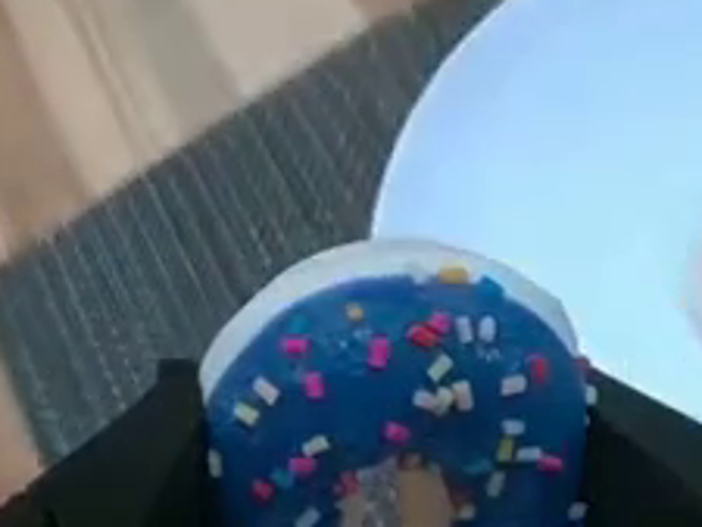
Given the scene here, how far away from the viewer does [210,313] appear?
0.288m

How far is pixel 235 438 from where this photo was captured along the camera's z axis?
90 mm

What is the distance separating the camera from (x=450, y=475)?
0.092 meters

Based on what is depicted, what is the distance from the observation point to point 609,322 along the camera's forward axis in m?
0.258

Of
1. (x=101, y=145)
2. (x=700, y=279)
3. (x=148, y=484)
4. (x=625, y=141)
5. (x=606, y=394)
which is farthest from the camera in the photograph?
(x=101, y=145)

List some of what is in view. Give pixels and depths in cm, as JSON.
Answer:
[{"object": "dark-blue sprinkled mini donut", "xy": [388, 478], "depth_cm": 9.1}]

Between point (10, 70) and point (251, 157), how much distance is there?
0.094 meters

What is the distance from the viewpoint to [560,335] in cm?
9.3

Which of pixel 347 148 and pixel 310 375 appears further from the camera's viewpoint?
pixel 347 148

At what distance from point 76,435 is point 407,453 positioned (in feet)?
0.711

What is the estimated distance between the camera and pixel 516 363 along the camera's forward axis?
9.1 centimetres

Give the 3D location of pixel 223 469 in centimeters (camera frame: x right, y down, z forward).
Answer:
(-1.2, 1.8, 9.1)

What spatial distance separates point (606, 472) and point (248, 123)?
0.740 feet

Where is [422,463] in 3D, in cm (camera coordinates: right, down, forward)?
(0.6, 1.8, 9.2)

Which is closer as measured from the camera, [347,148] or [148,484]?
[148,484]

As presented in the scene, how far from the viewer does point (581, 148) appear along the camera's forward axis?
0.272 meters

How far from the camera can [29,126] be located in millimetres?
320

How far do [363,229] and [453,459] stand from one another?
19.4 centimetres
